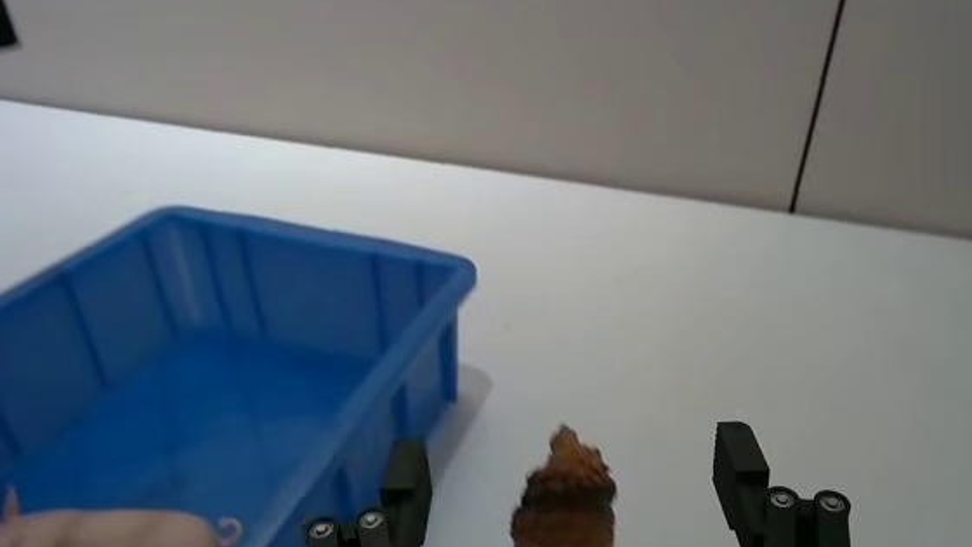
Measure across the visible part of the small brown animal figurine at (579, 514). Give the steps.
Physical span ≈ 3.2 cm
Opposite edges: (515, 511), (615, 517)
Apparent span = √((615 − 515)² + (517 − 511)²) = 100 px
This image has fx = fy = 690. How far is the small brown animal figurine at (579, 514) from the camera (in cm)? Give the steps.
Depth = focal length × physical span ÷ apparent span = 690 × 3.2 ÷ 100 = 22.1 cm
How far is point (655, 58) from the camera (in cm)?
51.6
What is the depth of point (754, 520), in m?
0.143
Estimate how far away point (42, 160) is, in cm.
55.8
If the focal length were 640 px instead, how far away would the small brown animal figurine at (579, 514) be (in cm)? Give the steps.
Depth = focal length × physical span ÷ apparent span = 640 × 3.2 ÷ 100 = 20.5 cm
